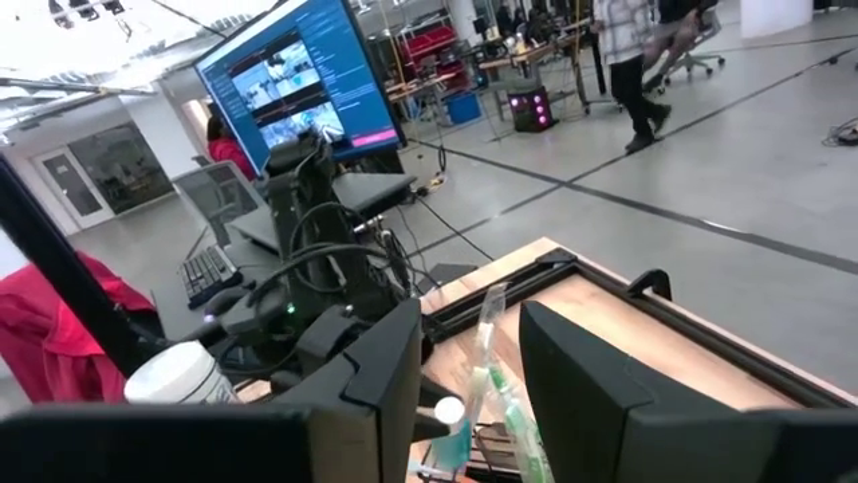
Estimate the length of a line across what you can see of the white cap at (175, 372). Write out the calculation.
Physical size ≈ 10.1 cm
Endpoints: (136, 372), (213, 372)
Size in pixels = 213 - 136 = 77 px
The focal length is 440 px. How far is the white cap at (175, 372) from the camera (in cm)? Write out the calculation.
Depth = focal length * physical size / size in pixels = 440 * 10.1 / 77 = 57.7 cm
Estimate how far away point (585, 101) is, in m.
4.930
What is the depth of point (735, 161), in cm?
292.2
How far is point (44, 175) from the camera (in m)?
4.548
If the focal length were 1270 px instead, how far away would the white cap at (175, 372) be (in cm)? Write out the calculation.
Depth = focal length * physical size / size in pixels = 1270 * 10.1 / 77 = 166.6 cm
